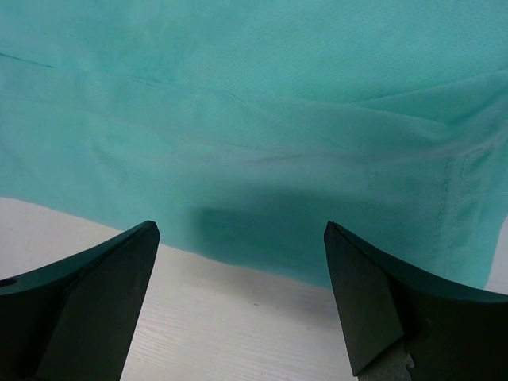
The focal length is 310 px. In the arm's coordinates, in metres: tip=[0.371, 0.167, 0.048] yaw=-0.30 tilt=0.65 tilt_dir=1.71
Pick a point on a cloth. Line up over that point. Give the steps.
Cloth: pixel (236, 123)
Going straight down, the gripper lands at: (261, 206)
Error right in the image ≈ -0.014 m
Error up in the image ≈ 0.047 m
Image right, in the arm's axes = (cos(yaw), sin(yaw)) = (cos(-0.30), sin(-0.30)) = (0.955, -0.296)
Image up, in the arm's axes = (-sin(yaw), cos(yaw)) = (0.296, 0.955)
Move = error right × image right + error up × image up = -0.014 × (0.955, -0.296) + 0.047 × (0.296, 0.955) = (0.001, 0.049) m
Goal = tip + move = (0.371, 0.167) + (0.001, 0.049) = (0.372, 0.216) m
Distance to move = √(0.001² + 0.049²) = 0.049 m
Already lined up (within 0.02 m)? 0.049 ≥ 0.02, so no
